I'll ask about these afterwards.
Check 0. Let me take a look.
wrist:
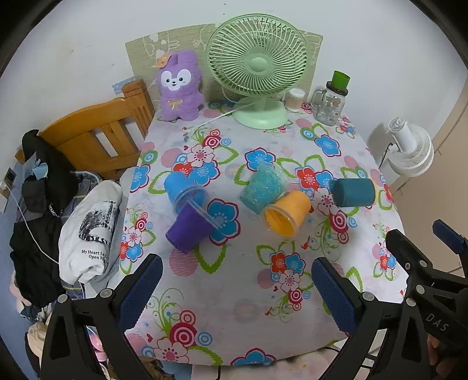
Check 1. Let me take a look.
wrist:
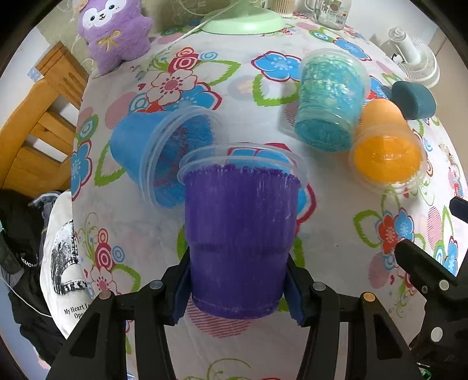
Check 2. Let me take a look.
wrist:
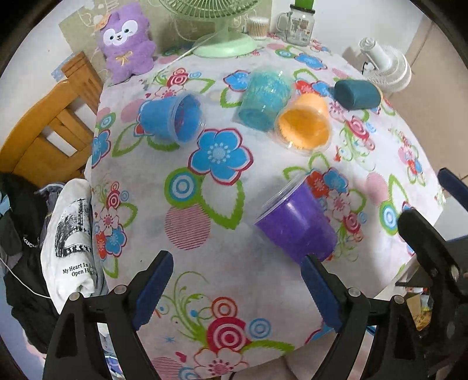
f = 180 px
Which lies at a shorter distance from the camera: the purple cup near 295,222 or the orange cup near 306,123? the purple cup
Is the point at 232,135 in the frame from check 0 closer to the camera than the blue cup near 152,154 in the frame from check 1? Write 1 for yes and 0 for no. 0
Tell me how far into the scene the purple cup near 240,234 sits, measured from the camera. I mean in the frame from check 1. 73 mm
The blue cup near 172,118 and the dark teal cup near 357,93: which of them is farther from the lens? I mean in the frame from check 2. the dark teal cup
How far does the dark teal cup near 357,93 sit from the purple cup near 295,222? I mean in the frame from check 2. 286 mm
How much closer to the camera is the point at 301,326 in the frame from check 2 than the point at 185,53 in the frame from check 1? 30 mm
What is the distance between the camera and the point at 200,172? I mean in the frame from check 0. 406 mm
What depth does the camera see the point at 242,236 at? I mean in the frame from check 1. 73 mm
